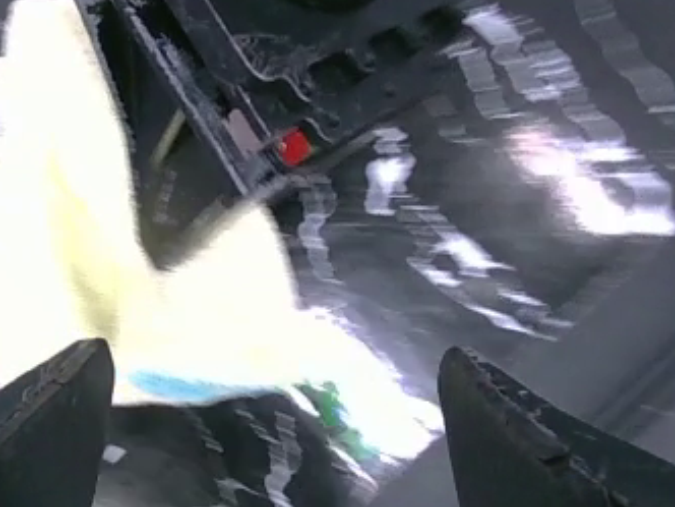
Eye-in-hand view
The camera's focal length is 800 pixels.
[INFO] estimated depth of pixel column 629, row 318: 27.9 centimeters
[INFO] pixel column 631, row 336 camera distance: 27.8 centimeters
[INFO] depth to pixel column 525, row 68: 29.0 centimeters
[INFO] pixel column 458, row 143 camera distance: 28.4 centimeters
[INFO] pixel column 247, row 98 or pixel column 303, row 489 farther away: pixel column 303, row 489
